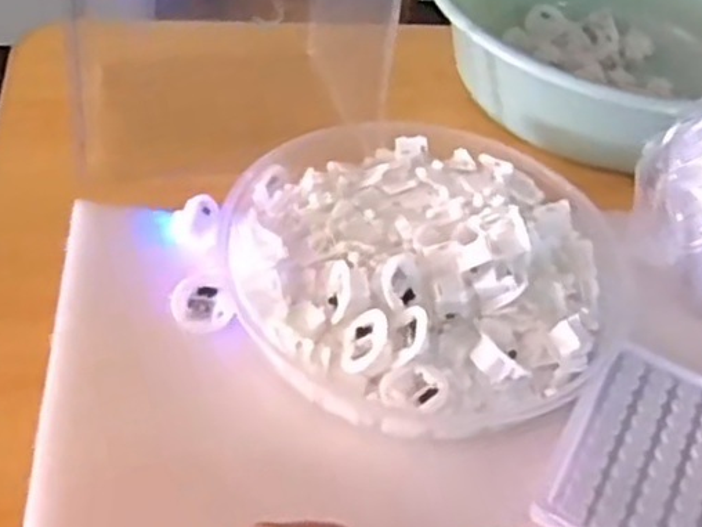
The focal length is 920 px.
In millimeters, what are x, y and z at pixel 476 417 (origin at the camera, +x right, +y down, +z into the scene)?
(62, 75, 464)

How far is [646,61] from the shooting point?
0.756m

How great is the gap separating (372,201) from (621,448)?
0.199 m

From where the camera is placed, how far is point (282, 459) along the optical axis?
1.537 feet

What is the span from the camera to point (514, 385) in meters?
0.481

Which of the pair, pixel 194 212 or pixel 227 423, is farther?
pixel 194 212

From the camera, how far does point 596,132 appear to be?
0.602 m

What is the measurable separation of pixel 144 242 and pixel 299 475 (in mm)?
164

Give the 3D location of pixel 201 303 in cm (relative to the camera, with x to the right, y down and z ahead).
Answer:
(-8.0, 2.1, 50.0)

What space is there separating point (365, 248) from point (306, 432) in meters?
0.107

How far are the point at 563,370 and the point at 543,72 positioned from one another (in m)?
0.221

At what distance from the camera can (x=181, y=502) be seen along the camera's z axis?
44.6 centimetres

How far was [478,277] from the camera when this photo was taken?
502mm

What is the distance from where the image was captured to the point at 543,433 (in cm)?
46.7

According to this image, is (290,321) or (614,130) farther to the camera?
(614,130)

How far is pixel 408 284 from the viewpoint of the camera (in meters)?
0.499

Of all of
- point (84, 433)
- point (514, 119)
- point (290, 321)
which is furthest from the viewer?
point (514, 119)

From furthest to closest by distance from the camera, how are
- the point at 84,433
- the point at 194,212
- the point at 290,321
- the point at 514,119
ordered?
1. the point at 514,119
2. the point at 194,212
3. the point at 290,321
4. the point at 84,433

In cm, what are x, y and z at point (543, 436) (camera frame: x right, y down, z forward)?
(9.6, 8.5, 46.6)

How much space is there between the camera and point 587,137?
61.1 cm

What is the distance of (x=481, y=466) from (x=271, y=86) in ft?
1.155

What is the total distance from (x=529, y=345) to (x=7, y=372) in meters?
0.273
